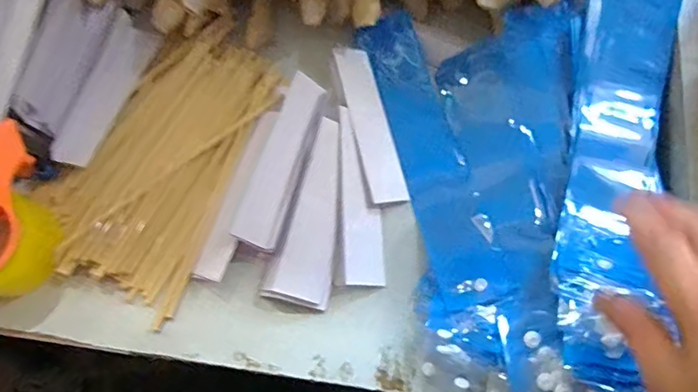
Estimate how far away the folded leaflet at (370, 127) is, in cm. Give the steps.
Endpoints: (347, 47), (391, 205)
Real size ≈ 17.7 cm
Apparent size = sqrt((391 - 347)^2 + (205 - 47)^2) = 164 px
Focal length ≈ 520 px
Distance = focal length * real size / apparent size = 520 * 17.7 / 164 = 56.1 cm
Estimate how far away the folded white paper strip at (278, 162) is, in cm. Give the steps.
Endpoints: (306, 76), (249, 246)
Real size ≈ 18.2 cm
Apparent size = sqrt((306 - 249)^2 + (246 - 76)^2) = 179 px
Distance = focal length * real size / apparent size = 520 * 18.2 / 179 = 52.9 cm
